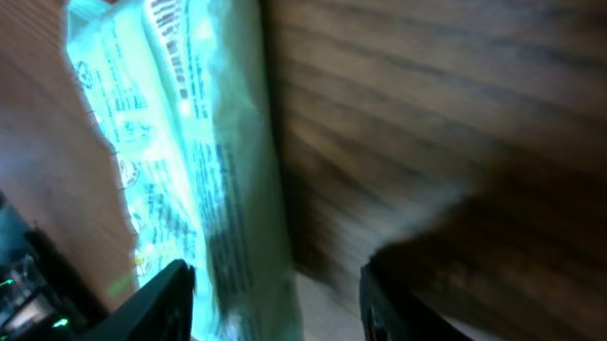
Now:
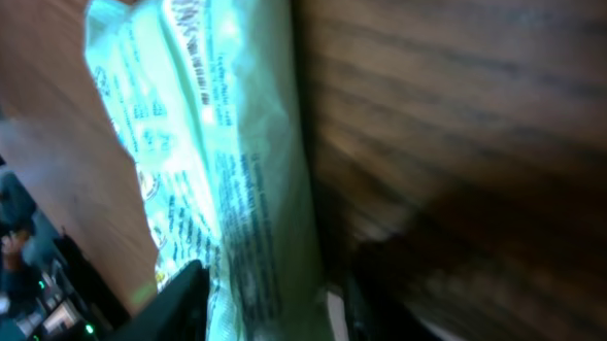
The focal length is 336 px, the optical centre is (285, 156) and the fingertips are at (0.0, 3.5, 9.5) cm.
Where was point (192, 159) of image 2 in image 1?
[171, 148]
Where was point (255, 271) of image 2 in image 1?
[228, 248]
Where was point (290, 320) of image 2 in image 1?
[259, 293]
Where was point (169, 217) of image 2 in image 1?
[149, 204]
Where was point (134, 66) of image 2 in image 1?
[116, 62]
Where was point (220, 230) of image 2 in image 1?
[196, 214]
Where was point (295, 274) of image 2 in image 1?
[263, 251]
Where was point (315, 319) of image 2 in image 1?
[282, 294]
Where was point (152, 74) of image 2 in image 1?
[133, 70]
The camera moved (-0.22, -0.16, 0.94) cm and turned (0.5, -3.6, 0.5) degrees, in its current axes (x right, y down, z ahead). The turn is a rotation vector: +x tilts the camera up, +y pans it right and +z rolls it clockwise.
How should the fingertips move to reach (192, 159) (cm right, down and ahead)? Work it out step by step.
Same point in image 1: (171, 148)
Lens distortion: small
Corrected for the turn = (171, 148) rotated by (-0.5, 3.6, -0.5) degrees = (194, 152)
Parallax in y = 152 - 159 = -7 px, too small to triangulate
Estimated depth ≈ 8.0 cm
Right of the camera = (x - centre x) * depth / focal length = (192 - 285) * 8.0 / 336 = -2.2 cm
Down from the camera = (y - centre y) * depth / focal length = (159 - 156) * 8.0 / 336 = 0.1 cm
Offset = (right, down, depth) - fingertips = (-2.2, 0.1, 8.0) - (0.0, 3.5, 9.5) = (-2.2, -3.4, -1.5) cm
Is that point where the fingertips would close? no
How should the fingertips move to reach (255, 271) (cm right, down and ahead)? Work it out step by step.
Same point in image 1: (228, 248)
Lens distortion: small
Corrected for the turn = (228, 248) rotated by (-0.5, 3.6, -0.5) degrees = (250, 251)
Parallax in y = 251 - 271 = -20 px
Pixels from centre = 251 - 156 = 95 px
Depth = (focal length * move down - pixels from centre * move ahead) / parallax = (336 * (-0.16) - 95 * 0.94) / (-20) = (-53.76 - 89.3) / (-20) = -143.06 / (-20) = 7.2 cm
Right of the camera = (x - centre x) * depth / focal length = (255 - 285) * 7.2 / 336 = -0.6 cm
Down from the camera = (y - centre y) * depth / focal length = (271 - 156) * 7.2 / 336 = 2.5 cm
Offset = (right, down, depth) - fingertips = (-0.6, 2.5, 7.2) - (0.0, 3.5, 9.5) = (-0.6, -1.0, -2.3) cm
Is that point where the fingertips would close? no
